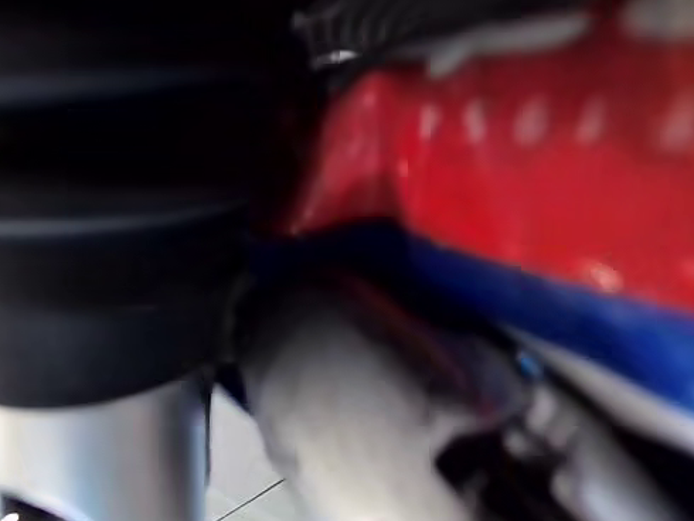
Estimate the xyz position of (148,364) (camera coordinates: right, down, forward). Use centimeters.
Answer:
(-2.5, 1.3, 5.3)

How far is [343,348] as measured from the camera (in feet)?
0.195

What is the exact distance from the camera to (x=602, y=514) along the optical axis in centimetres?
5.1

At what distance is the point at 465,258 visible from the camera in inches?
2.28

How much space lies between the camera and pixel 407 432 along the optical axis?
2.15 inches

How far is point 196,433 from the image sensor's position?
2.40 inches

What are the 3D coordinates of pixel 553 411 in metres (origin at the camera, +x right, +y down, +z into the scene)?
(0.027, 0.020, 0.056)

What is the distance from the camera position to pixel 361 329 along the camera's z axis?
2.33 inches

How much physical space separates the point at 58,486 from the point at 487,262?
0.063 meters

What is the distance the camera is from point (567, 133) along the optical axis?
4.8 centimetres

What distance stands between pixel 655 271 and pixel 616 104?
17mm

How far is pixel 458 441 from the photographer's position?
54mm

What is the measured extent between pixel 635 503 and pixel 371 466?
0.031 metres

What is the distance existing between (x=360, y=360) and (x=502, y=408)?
1.9 cm

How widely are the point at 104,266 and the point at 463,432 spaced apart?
0.156 ft

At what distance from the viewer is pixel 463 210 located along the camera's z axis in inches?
2.20

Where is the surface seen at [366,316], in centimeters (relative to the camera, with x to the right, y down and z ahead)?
(0.3, 0.8, 6.0)

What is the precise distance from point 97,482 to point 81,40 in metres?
0.052
